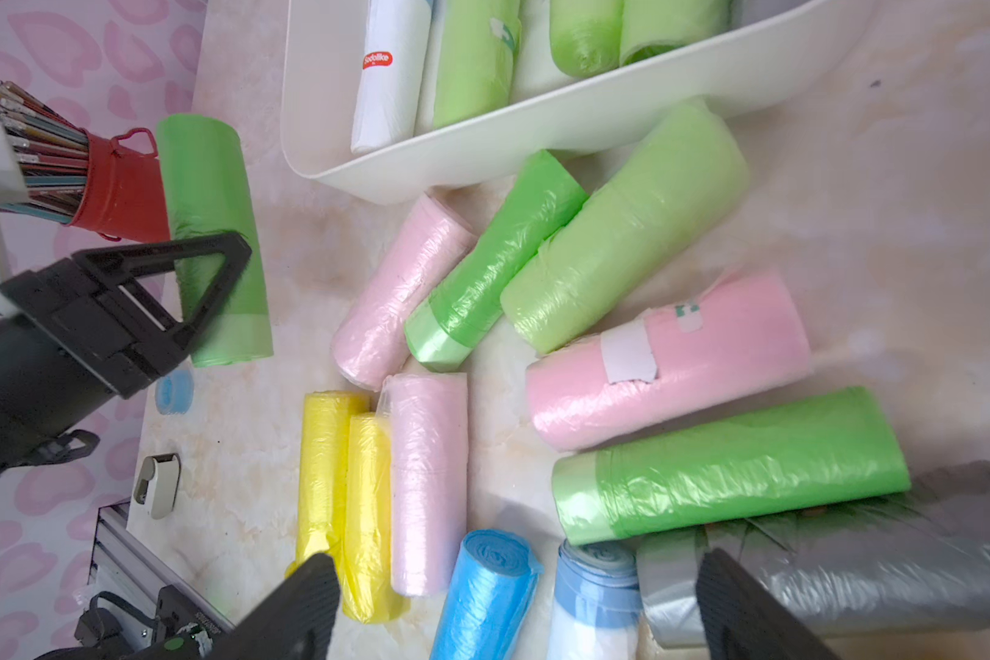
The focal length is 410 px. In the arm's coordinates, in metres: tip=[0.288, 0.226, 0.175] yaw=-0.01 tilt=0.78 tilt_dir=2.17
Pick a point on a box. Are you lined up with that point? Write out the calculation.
Box: at (500, 140)
Spot straight below the gripper: (635, 491)
Gap right in the picture ≈ -0.063 m
Gap up in the picture ≈ 0.177 m
Picture right, in the arm's axes = (cos(yaw), sin(yaw)) = (cos(-0.01), sin(-0.01)) = (1.000, -0.010)
Picture up, in the arm's axes = (-sin(yaw), cos(yaw)) = (0.010, 1.000)
Move = gap right × picture right + gap up × picture up = -0.063 × (1.000, -0.010) + 0.177 × (0.010, 1.000) = (-0.061, 0.178) m
Target = tip + move = (0.288, 0.226) + (-0.061, 0.178) = (0.227, 0.404) m
Length of the move = √((-0.061)² + 0.178²) = 0.188 m
Lined up (within 0.02 m)? 0.188 ≥ 0.02, so no
